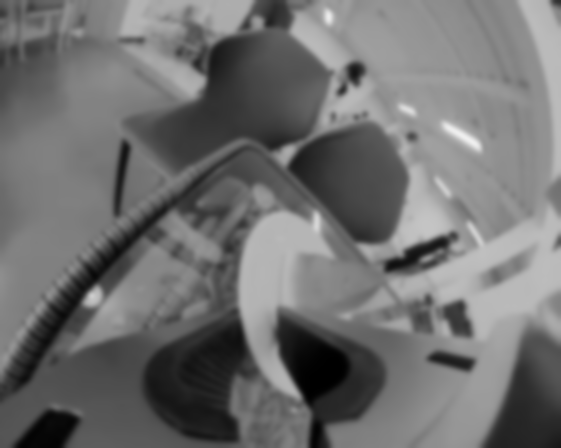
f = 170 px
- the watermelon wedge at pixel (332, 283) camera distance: 0.121 m
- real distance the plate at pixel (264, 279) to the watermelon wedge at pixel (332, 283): 0.050 m
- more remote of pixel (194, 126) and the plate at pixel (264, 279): pixel (194, 126)
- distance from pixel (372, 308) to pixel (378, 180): 0.388 m
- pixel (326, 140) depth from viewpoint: 0.419 m
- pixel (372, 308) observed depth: 0.238 m
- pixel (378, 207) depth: 0.514 m
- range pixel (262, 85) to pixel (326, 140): 0.273 m
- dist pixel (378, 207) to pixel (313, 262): 0.487 m
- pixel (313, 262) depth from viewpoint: 0.128 m
